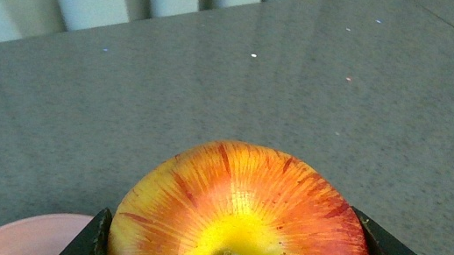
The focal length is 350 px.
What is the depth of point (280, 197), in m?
0.081
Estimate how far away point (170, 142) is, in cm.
36.5
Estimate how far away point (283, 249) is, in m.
0.076
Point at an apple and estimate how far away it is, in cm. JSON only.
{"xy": [235, 246], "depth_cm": 7.8}
